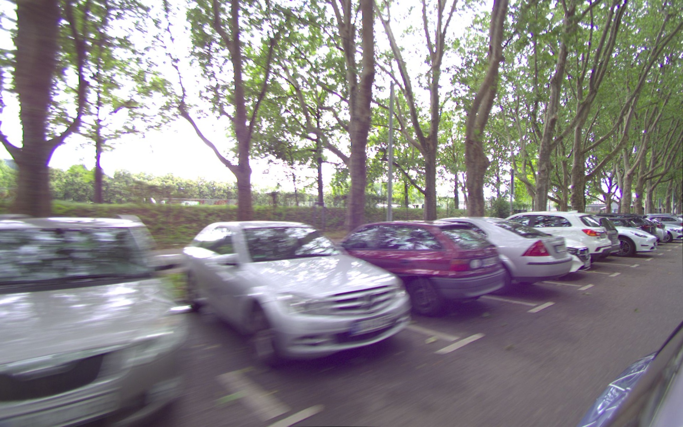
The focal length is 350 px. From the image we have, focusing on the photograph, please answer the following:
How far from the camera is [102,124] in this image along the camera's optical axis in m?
21.9

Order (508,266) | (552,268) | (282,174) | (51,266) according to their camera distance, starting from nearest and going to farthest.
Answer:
1. (51,266)
2. (552,268)
3. (508,266)
4. (282,174)

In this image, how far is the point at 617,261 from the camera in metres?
11.1

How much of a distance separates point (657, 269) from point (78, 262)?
1276 centimetres

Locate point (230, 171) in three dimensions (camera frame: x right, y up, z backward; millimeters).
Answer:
(-4638, 1601, -15395)

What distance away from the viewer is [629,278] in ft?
26.9

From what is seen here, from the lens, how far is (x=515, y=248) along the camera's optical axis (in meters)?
6.49

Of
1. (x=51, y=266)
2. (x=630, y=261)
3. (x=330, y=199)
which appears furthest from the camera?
(x=330, y=199)

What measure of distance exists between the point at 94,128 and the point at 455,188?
36.7 metres

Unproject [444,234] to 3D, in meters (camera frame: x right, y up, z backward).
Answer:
(1.60, -0.36, -5.27)

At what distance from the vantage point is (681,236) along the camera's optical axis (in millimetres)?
19290

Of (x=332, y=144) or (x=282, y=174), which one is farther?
(x=282, y=174)

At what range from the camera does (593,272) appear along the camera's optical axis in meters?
9.04

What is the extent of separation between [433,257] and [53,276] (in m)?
4.62

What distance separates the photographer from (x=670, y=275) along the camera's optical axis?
8.61m

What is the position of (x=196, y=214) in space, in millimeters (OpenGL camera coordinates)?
(-7434, -229, -18642)

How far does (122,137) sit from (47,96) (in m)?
18.0

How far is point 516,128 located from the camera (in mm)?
42661

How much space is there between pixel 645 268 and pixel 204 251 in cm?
1138

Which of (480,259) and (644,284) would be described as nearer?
(480,259)

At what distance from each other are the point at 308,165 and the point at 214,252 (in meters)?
23.3

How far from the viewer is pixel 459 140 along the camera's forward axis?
1509cm

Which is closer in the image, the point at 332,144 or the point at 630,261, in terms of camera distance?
the point at 630,261
